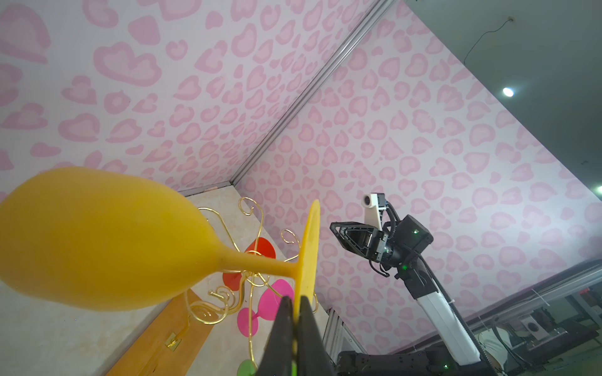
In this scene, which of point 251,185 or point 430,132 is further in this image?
point 251,185

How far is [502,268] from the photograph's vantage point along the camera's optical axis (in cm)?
72.7

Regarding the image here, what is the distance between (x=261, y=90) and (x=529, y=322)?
43.95 inches

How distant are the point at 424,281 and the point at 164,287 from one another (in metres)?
0.542

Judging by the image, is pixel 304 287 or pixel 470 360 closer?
pixel 304 287

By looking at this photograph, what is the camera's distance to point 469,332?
487mm

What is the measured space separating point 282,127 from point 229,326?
700mm

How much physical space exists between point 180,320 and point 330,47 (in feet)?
2.906

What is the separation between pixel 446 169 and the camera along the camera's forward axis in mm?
751

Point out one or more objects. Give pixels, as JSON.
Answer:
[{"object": "bowl", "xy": [97, 237]}]

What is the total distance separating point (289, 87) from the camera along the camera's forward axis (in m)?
0.758

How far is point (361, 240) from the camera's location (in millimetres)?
463

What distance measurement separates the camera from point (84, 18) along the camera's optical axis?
0.273m

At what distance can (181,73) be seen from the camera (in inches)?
16.87

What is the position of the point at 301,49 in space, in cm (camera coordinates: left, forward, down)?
(-2.7, 64.2, -39.6)

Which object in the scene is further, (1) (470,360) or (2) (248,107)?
(2) (248,107)

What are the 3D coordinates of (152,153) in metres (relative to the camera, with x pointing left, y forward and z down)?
(0.357, 0.535, -0.083)

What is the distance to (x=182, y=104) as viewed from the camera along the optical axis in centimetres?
48.7
